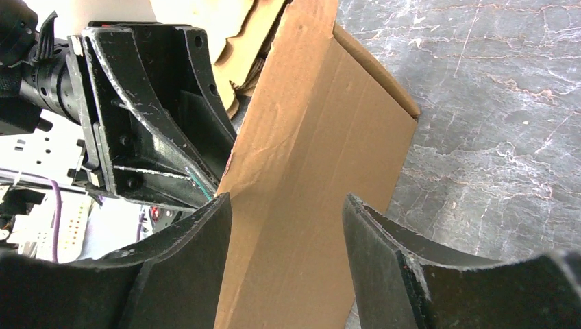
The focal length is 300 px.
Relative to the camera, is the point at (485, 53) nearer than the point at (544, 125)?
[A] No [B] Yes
[A]
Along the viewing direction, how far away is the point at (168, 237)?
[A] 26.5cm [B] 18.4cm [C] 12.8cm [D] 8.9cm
[D]
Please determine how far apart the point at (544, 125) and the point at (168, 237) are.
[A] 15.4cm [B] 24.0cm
[B]
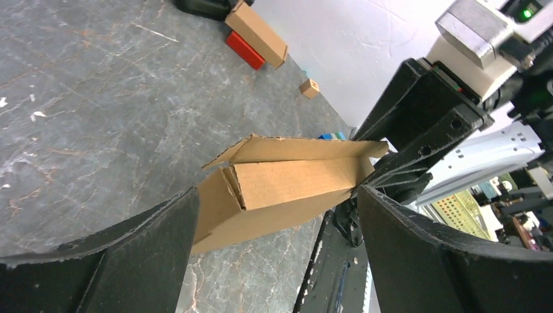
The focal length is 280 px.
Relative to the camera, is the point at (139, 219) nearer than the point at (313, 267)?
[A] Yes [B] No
[A]
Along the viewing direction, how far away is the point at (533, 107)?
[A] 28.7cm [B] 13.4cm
[A]
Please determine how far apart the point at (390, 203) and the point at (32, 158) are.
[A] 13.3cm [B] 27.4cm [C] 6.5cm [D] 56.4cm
[B]
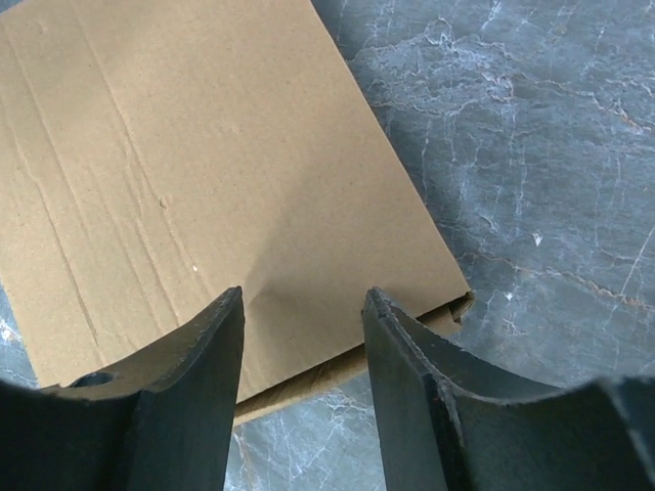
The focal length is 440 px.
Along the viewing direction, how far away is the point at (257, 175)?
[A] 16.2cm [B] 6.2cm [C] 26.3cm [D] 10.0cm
[A]
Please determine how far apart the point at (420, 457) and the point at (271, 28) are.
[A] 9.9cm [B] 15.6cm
[B]
